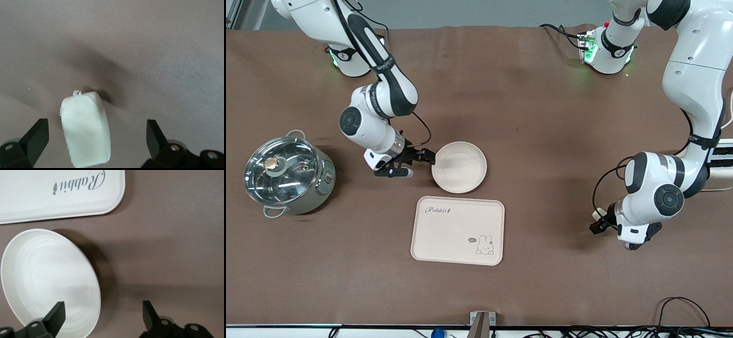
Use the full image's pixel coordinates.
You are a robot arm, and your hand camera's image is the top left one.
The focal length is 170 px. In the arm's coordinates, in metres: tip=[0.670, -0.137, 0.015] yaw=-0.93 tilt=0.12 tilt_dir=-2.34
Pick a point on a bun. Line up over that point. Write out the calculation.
Bun: pixel (86, 128)
Going straight down, the gripper lands at: (97, 129)
Gap right in the image ≈ -0.006 m
Gap up in the image ≈ 0.013 m
Image right, in the arm's axes = (cos(yaw), sin(yaw)) = (cos(-0.93), sin(-0.93)) = (0.598, -0.802)
Image up, in the arm's axes = (-sin(yaw), cos(yaw)) = (0.802, 0.598)
Move = gap right × image right + gap up × image up = -0.006 × (0.598, -0.802) + 0.013 × (0.802, 0.598) = (0.007, 0.013) m
New position = tip + move = (0.670, -0.137) + (0.007, 0.013) = (0.677, -0.124) m
Length of the move = √(0.007² + 0.013²) = 0.015 m
Lined up before moving (within 0.02 m)? 0.015 < 0.02, so yes
